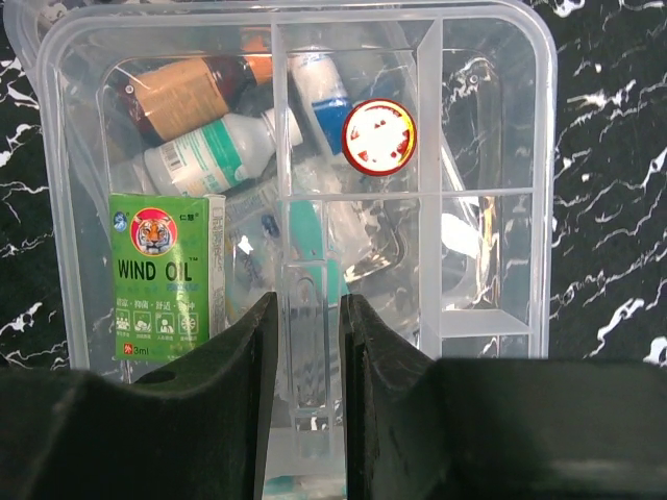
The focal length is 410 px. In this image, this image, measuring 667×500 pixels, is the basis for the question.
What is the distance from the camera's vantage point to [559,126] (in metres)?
0.334

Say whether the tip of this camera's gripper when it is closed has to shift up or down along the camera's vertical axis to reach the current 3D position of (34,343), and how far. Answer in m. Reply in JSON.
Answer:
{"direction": "down", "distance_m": 0.048}

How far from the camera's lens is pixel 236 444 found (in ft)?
0.230

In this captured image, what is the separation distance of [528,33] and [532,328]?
4.02 inches

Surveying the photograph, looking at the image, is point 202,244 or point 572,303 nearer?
point 202,244

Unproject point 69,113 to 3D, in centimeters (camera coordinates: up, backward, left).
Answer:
(4.6, -13.2, 8.6)

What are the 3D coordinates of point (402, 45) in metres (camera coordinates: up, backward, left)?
(0.071, -0.139, -0.023)

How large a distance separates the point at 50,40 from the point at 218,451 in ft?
0.426

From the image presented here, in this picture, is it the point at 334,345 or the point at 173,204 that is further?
the point at 334,345

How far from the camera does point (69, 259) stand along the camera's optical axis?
142 millimetres

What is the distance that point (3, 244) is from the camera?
0.289 metres

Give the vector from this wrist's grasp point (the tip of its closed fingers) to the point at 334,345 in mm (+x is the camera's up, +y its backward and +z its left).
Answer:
(-17, -2, -8)

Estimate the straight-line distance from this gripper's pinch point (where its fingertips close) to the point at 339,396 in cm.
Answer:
3.8

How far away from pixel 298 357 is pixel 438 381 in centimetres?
11.7

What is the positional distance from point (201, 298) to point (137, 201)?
0.035 meters

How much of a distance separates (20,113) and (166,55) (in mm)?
222

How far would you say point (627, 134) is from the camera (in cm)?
34.3

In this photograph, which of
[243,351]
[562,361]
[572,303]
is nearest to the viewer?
[562,361]

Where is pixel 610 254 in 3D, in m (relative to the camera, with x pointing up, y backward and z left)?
(-0.001, -0.348, -0.237)

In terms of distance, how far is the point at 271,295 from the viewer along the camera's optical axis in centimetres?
13.6

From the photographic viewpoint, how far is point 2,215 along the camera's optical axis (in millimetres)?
288

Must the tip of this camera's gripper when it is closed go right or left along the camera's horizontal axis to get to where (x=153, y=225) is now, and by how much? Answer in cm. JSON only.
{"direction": "left", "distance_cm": 4.7}

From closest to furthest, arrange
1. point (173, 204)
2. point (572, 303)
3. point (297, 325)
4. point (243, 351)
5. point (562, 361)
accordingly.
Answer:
point (562, 361) → point (243, 351) → point (173, 204) → point (297, 325) → point (572, 303)

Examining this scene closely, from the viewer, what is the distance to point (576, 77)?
1.096 feet

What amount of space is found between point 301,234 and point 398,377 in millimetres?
81

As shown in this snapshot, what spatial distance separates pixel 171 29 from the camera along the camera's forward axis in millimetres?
135
